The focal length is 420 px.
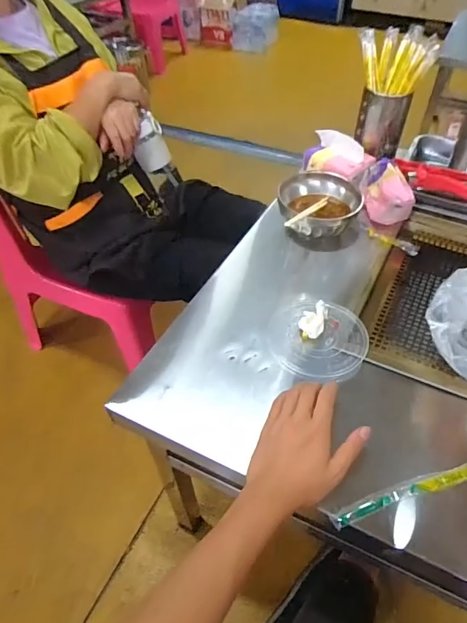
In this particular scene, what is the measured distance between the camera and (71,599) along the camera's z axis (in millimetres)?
837

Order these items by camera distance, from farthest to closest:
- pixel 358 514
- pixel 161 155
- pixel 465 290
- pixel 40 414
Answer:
1. pixel 40 414
2. pixel 161 155
3. pixel 465 290
4. pixel 358 514

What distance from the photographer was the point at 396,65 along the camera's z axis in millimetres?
862

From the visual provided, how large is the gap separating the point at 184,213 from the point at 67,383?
0.583 m

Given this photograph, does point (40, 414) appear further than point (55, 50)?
Yes

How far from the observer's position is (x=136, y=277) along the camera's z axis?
0.848 m

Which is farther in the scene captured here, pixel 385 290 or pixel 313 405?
pixel 385 290

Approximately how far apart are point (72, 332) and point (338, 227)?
96.5 cm

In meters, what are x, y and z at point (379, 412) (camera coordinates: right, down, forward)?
(0.205, 0.143, 0.557)

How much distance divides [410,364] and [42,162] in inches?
28.00

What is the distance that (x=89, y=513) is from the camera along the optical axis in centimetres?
99.9

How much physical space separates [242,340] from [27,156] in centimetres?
51.4

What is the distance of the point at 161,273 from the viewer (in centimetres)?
85.6

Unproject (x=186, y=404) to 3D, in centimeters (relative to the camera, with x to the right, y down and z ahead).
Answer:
(-6.1, 12.5, 54.2)

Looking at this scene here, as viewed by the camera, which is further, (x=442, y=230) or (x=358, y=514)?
(x=442, y=230)

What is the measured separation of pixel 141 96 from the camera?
3.067 feet

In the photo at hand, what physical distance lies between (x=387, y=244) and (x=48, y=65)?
0.700m

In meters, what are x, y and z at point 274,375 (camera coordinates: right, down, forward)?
(0.059, 0.092, 0.571)

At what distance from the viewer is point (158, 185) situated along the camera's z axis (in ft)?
3.263

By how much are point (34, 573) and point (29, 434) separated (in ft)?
1.105

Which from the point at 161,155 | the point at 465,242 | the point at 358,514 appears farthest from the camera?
the point at 161,155

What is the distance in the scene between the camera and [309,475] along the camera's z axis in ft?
1.409

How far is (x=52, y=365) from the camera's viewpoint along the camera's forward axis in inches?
44.77
